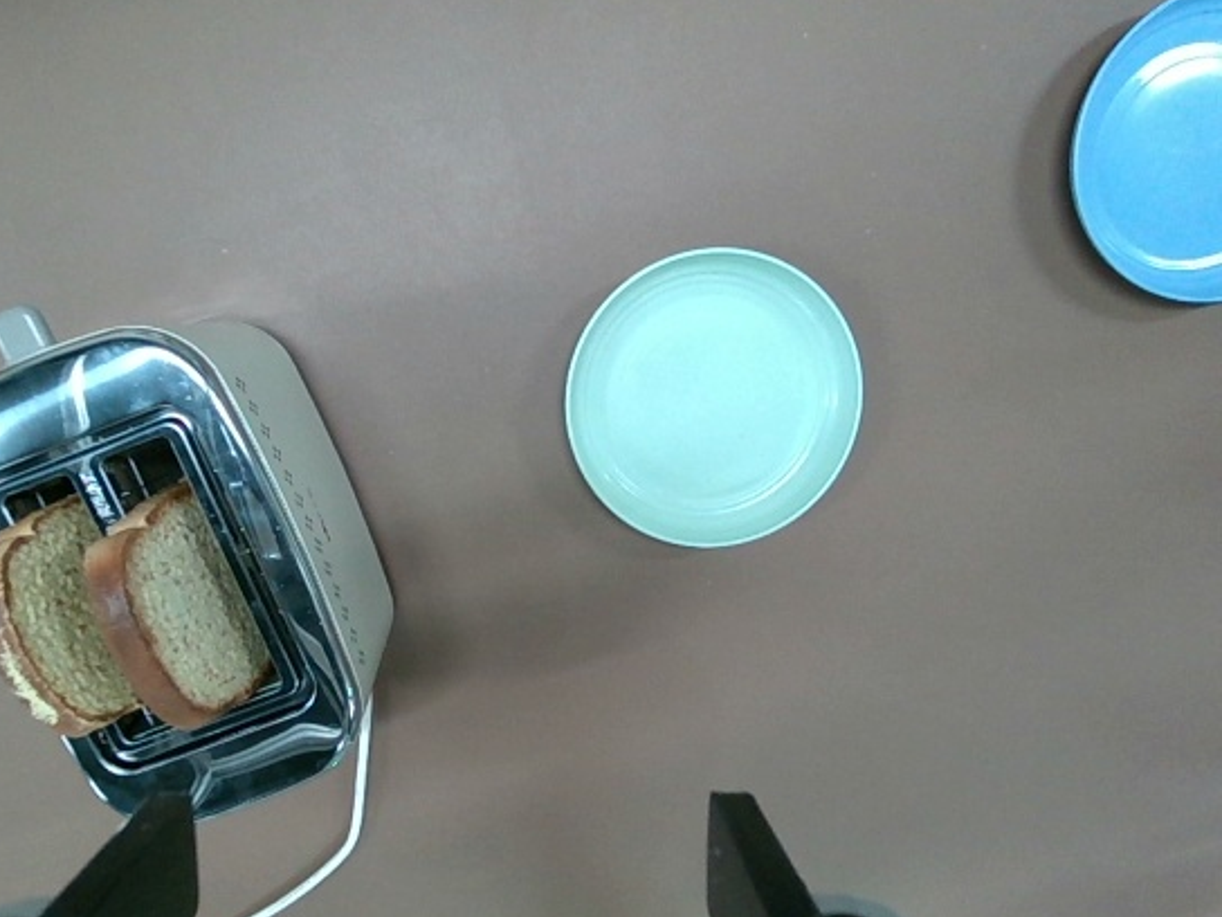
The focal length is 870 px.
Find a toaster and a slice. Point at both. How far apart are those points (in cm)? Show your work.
Toaster: at (111, 416), depth ≈ 40.7 cm
Slice: at (180, 630), depth ≈ 40.0 cm
Difference in the image plane ≈ 10.5 cm
Depth difference = 40.7 - 40.0 = 0.7 cm
Distance = √(difference in the image plane² + depth difference²) = √(10.5² + 0.7²) = 10.5 cm
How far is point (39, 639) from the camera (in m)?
0.389
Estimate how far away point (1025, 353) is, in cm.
59.7
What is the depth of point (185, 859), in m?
0.145
